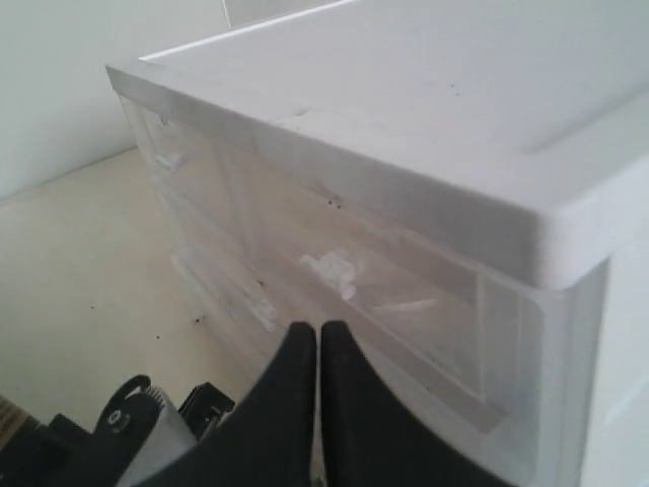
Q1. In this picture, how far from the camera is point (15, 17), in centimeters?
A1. Maybe 72.8 centimeters.

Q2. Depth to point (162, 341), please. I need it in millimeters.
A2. About 417 millimeters from the camera.

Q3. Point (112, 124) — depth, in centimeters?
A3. Approximately 86.2 centimeters.

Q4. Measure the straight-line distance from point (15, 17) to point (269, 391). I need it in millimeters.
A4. Around 842 millimeters.

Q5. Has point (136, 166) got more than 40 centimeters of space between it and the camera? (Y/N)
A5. Y

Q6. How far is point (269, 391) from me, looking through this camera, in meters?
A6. About 0.084 meters from the camera.

